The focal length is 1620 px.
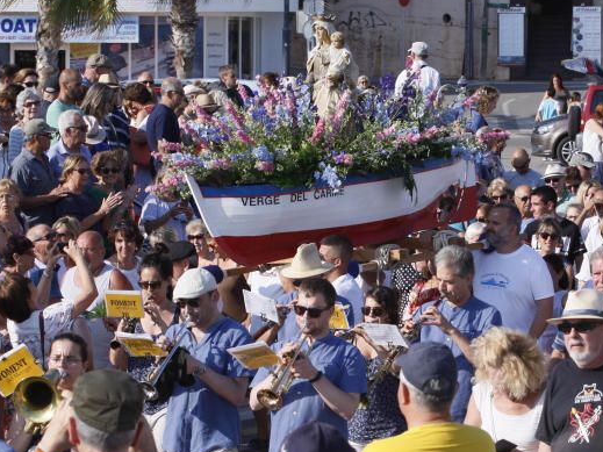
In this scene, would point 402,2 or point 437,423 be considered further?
point 402,2

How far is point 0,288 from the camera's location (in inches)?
368

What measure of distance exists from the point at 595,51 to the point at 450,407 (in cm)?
4684

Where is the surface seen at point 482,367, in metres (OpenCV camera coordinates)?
(0.84, 0.65, 7.44)

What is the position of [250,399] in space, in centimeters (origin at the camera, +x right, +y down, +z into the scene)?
(-26, 88, 821)

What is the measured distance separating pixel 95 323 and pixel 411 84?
11.8 feet

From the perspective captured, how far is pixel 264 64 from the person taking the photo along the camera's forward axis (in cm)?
4900

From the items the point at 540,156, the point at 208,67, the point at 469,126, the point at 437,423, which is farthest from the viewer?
the point at 208,67

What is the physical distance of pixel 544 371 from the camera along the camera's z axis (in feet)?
24.5

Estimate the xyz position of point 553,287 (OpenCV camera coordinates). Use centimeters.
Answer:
(159, 39, 1016)

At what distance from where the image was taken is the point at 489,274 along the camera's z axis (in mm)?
9753

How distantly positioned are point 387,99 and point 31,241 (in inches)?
110

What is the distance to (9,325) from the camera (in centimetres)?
949

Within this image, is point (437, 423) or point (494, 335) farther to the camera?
point (494, 335)

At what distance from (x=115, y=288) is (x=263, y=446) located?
2339 millimetres

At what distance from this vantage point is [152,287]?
9131mm

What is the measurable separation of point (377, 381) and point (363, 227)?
3336 millimetres

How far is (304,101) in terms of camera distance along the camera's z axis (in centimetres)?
1147

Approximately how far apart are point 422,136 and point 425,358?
585cm

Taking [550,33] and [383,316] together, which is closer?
[383,316]

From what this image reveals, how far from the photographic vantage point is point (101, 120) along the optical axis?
15463 mm

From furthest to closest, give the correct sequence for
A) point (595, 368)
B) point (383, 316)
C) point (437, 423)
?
point (383, 316)
point (595, 368)
point (437, 423)

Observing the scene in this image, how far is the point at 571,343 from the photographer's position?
23.3 ft
